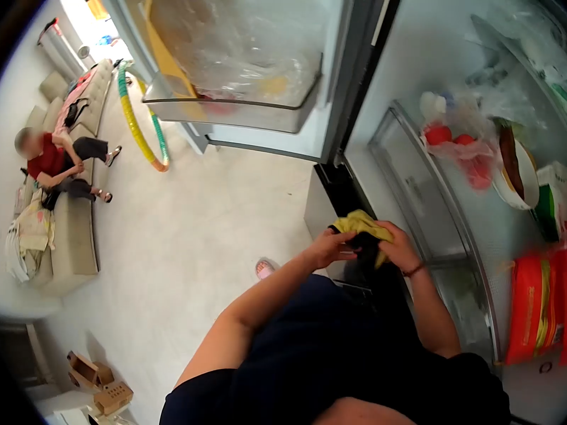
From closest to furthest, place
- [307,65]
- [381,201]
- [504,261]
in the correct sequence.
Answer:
[307,65], [504,261], [381,201]

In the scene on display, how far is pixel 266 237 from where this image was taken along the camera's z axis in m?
1.46

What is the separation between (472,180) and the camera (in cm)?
29.0

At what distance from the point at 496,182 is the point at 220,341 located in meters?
0.59

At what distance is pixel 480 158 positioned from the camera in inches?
10.23

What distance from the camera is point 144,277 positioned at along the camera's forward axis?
1.36m

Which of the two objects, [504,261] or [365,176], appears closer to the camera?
[504,261]

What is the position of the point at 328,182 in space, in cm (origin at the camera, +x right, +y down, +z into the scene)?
(13.4, -9.0, 63.8)

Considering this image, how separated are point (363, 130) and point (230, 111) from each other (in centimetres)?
33.8

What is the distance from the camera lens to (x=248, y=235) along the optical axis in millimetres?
1442

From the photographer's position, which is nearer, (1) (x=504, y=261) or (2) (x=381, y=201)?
(1) (x=504, y=261)

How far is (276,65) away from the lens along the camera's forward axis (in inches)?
8.46

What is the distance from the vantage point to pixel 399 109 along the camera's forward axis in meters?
0.37

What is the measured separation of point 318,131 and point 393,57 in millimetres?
240

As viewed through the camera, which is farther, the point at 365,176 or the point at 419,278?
the point at 365,176

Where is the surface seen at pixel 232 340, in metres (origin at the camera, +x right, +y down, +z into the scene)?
(-0.075, 0.176, 0.261)

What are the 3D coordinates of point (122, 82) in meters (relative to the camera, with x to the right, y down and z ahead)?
(-0.860, -0.663, 0.750)

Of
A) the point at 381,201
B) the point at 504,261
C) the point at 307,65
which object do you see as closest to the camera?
the point at 307,65

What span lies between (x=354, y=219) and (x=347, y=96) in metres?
0.27

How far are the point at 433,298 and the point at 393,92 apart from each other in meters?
0.42

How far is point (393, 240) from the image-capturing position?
0.43 metres

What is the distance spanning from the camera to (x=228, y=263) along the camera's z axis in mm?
1398

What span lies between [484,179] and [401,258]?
0.784ft
